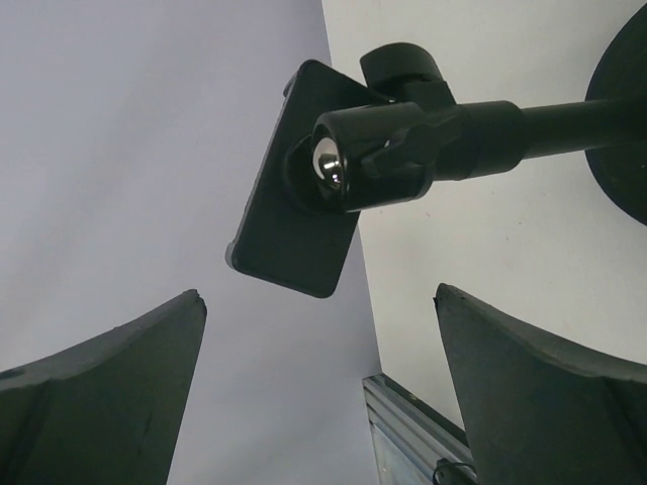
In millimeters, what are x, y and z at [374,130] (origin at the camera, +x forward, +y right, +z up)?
(95, 12, 28)

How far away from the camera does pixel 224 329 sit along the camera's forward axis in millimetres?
566

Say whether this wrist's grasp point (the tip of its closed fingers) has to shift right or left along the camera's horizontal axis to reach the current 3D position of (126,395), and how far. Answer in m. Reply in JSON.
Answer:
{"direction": "left", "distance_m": 0.044}

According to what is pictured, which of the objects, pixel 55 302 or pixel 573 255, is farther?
pixel 55 302

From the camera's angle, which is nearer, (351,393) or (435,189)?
(435,189)

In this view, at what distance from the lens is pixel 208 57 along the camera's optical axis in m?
0.548

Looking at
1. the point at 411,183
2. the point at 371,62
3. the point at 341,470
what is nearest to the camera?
the point at 411,183

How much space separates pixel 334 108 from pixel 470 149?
46 millimetres

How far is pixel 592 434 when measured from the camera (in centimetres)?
6.4

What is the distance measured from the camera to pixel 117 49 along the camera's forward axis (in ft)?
1.683

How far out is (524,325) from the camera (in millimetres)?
102

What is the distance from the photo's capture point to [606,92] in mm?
191

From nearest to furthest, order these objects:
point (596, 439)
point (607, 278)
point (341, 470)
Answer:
point (596, 439)
point (607, 278)
point (341, 470)

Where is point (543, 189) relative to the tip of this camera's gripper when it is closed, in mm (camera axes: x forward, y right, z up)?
(101, 141, 55)

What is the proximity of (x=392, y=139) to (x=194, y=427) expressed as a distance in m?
0.577

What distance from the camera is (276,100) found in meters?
0.577

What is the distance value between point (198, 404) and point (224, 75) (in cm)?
46.9

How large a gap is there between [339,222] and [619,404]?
87 mm

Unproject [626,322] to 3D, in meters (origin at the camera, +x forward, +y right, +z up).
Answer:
(0.215, 0.166, -0.041)

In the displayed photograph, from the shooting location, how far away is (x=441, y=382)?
41.4 cm

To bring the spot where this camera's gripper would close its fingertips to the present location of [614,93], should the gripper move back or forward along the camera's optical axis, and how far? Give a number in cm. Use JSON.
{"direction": "forward", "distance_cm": 3.9}

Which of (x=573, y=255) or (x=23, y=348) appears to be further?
(x=23, y=348)

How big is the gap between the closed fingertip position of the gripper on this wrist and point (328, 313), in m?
0.472

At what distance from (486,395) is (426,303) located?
0.318 metres

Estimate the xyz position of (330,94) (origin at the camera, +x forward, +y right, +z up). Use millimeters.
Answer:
(128, 2, 50)

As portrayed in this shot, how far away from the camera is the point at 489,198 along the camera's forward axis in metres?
0.298

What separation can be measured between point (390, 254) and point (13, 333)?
1.566 ft
